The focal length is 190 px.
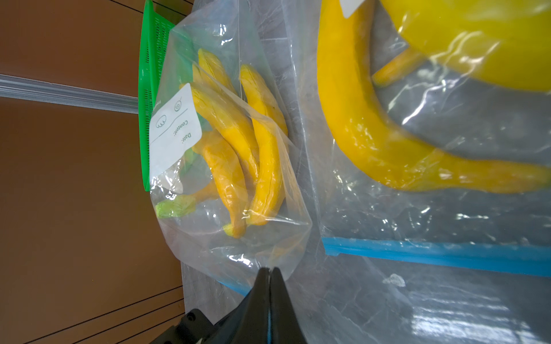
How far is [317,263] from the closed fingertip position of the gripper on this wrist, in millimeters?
106

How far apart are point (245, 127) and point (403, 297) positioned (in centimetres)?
17.4

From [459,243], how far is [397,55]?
0.112 m

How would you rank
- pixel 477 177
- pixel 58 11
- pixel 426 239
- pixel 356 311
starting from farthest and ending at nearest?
pixel 58 11
pixel 356 311
pixel 426 239
pixel 477 177

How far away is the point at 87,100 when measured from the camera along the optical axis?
652 millimetres

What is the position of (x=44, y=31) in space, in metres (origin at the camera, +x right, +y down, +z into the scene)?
(-0.560, -0.318, 0.479)

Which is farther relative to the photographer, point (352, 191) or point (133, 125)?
point (133, 125)

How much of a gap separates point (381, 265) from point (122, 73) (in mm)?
838

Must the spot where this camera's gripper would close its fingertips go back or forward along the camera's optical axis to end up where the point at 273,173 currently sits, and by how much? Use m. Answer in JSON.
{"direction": "forward", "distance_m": 0.077}

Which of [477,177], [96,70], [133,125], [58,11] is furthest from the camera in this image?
[133,125]

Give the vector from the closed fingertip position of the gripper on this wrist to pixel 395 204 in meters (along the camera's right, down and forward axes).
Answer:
(0.085, -0.027, 0.036)

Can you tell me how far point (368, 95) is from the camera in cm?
12.5

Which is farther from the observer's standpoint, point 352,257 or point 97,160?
point 97,160

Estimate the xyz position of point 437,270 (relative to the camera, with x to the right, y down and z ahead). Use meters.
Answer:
(0.100, 0.057, 0.114)

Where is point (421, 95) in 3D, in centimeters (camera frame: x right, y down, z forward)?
(9.3, -4.1, 11.8)

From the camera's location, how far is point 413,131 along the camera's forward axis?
0.401ft

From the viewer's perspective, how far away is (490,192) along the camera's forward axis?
9.7 cm

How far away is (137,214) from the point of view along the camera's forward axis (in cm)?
62.7

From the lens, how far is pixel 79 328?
1.555 feet

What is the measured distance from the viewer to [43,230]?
49.1cm

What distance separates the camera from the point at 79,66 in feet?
1.898

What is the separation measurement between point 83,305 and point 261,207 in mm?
636

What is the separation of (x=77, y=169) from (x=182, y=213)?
63.1cm

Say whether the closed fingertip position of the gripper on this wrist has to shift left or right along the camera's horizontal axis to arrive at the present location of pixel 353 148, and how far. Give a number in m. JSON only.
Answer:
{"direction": "right", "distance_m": 0.055}

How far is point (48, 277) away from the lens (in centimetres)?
47.0

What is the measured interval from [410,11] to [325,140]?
3.87 inches
